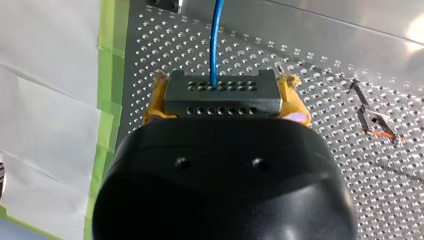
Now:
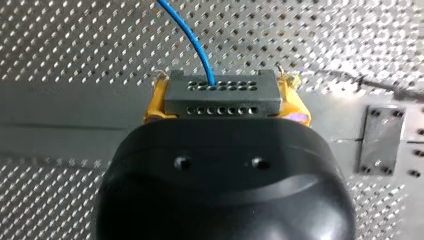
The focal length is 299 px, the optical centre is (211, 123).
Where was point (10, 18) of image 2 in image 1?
out of view
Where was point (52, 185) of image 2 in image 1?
[241, 64]
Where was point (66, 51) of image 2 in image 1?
out of view
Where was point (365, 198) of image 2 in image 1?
out of view
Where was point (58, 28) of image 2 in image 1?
out of view
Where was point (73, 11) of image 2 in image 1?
out of view
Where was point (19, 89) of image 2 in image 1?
out of view
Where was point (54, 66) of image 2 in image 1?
out of view
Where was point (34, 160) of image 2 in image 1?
[233, 34]
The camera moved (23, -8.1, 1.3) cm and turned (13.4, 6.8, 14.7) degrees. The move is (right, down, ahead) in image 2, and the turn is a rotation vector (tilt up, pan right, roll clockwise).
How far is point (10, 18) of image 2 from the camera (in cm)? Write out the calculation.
Same point in image 1: out of view, so can't triangulate
Depth ≈ 41.7 cm
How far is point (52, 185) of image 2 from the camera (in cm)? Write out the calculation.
Same point in image 1: (241, 64)
Lens distortion: small
Corrected for the turn = (241, 64) rotated by (-13.4, -6.8, -14.7) degrees = (199, 133)
Shift in x = 199 − 52 = 147 px
Pixels from centre = 199 − 211 = -12 px
Depth = (focal length × move right − pixels from centre × move ahead) / shift = (299 × 23 − (-12) × 1.3) / 147 = (6877 − (-15.6)) / 147 = 6892.6 / 147 = 46.9 cm
